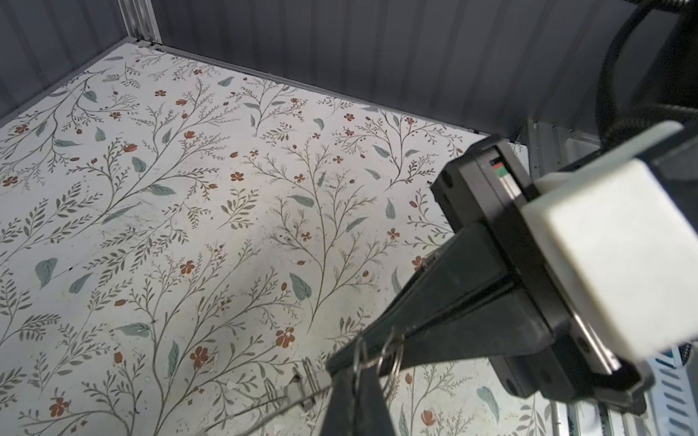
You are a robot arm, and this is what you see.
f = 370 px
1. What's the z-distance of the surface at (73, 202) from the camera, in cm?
Estimated at 43 centimeters.
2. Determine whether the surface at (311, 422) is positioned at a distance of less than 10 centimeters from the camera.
No.
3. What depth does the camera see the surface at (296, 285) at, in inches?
The depth is 16 inches.
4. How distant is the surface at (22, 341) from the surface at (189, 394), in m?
About 0.16 meters apart.
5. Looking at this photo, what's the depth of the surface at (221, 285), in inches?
It's 15 inches away.
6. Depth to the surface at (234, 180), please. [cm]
That's 47 centimeters.
